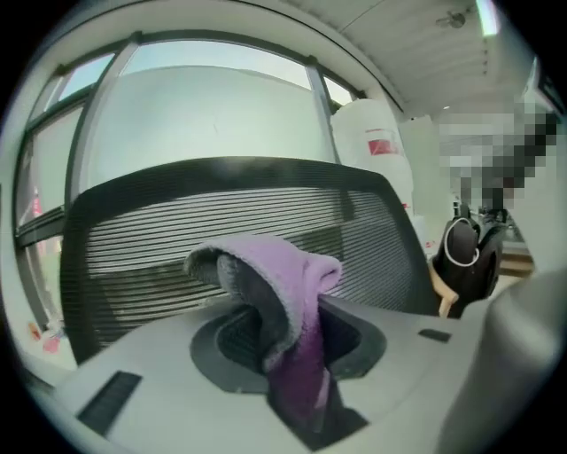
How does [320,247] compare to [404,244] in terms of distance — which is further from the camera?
[404,244]

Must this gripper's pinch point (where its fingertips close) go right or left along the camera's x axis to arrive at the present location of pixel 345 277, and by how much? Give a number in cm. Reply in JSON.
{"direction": "right", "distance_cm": 6.4}

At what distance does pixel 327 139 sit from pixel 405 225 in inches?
42.61

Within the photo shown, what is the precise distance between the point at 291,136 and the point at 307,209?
90.7cm

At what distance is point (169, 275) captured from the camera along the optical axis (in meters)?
0.094

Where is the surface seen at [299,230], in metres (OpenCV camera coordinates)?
(0.015, 0.005, 0.153)

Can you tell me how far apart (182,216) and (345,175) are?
228mm

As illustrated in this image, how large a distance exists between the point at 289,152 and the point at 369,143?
553 mm

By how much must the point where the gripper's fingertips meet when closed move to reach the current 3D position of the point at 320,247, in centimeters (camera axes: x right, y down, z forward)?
(3.3, -2.8, 4.5)

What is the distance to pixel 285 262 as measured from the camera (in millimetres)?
83

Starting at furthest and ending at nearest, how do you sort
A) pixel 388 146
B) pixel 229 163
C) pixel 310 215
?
pixel 388 146, pixel 310 215, pixel 229 163

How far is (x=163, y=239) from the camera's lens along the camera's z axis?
0.327ft

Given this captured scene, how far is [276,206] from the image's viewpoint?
0.151 metres

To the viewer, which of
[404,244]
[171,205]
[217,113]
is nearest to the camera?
[171,205]

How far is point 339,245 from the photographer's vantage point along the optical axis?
0.163 m

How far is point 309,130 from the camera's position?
91.3 cm

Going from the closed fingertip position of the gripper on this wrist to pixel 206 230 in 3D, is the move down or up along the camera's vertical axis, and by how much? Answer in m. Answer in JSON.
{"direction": "up", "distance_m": 0.049}

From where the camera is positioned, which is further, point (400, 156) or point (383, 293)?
point (400, 156)

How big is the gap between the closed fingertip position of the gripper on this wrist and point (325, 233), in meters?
0.080

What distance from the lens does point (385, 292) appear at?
155 millimetres

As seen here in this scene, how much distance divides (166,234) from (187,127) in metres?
0.798

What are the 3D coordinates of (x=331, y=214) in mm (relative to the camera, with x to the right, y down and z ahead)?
(62, -16, 174)

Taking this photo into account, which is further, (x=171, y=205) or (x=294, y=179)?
(x=294, y=179)

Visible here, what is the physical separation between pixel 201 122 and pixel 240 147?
27.0 centimetres

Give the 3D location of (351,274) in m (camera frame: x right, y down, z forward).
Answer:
(0.083, 0.061, 0.154)

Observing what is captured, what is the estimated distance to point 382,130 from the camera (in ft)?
1.195

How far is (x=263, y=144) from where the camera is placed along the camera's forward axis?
0.737 m
